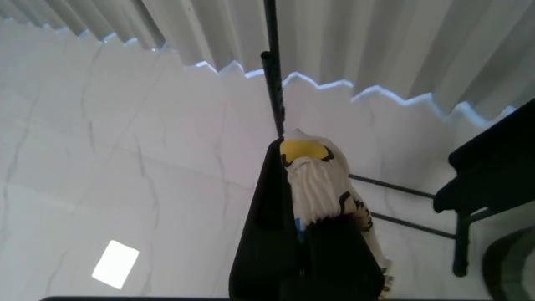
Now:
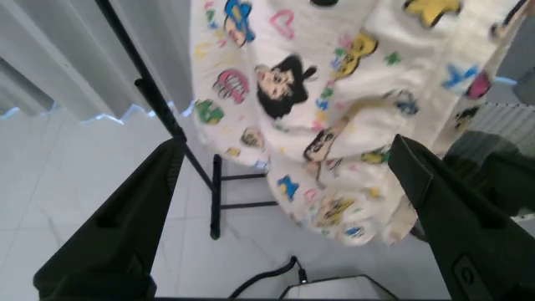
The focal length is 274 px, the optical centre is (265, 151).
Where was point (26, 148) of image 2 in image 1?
[135, 77]
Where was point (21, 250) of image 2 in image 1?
[113, 166]
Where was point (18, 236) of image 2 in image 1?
[114, 153]
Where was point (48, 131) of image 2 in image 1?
[155, 67]
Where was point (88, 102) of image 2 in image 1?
[195, 49]
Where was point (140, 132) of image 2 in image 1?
[234, 91]
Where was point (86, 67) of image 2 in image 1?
[204, 15]
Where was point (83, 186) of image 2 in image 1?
[172, 126]
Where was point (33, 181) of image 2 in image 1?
[133, 109]
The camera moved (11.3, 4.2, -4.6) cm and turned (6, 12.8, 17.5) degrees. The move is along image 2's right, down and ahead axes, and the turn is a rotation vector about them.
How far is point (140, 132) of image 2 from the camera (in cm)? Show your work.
Match in image 1: (234, 91)
Lens distortion: small
Corrected for the turn = (234, 91) rotated by (-6, -12.8, -17.5) degrees = (158, 140)
Shift in x = 158 - 140 = 18 px
Pixels from centre = 158 - 265 = -107 px
Depth = (focal length * move right - pixels from centre * move ahead) / shift = (274 * 11.3 - (-107) * (-4.6)) / 18 = (3096.2 - 492.2) / 18 = 2604 / 18 = 144.7 cm
